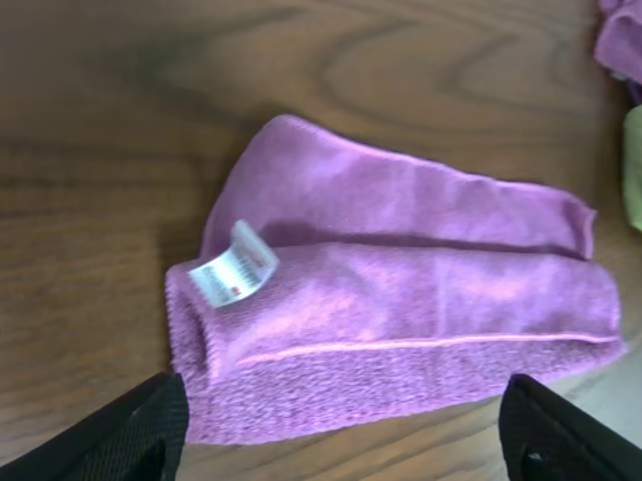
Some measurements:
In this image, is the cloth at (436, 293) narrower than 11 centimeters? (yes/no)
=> no
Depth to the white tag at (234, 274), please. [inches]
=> around 6.8 inches
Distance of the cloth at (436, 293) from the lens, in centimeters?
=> around 24.7 centimeters
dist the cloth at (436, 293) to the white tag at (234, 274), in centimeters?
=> around 12.3 centimeters
